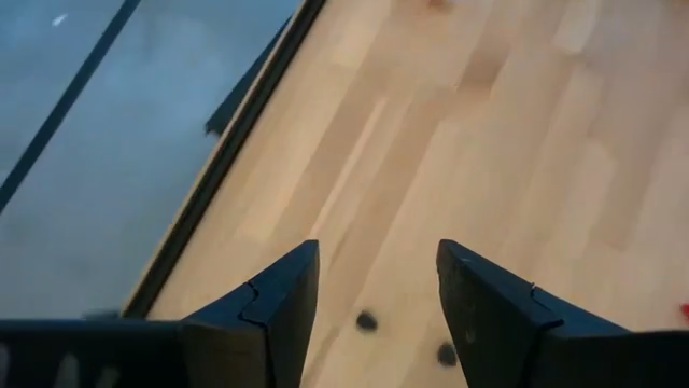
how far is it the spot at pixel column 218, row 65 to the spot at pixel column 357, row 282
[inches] Approx. 55.1 inches
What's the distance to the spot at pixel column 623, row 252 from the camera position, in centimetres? Approx. 44.3 centimetres
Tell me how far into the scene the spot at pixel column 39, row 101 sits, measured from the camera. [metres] Approx. 1.509 metres
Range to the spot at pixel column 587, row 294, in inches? Approx. 17.2 inches
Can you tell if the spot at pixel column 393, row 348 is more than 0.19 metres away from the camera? Yes
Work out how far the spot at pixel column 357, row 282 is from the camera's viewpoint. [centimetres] Approx. 45.5 centimetres
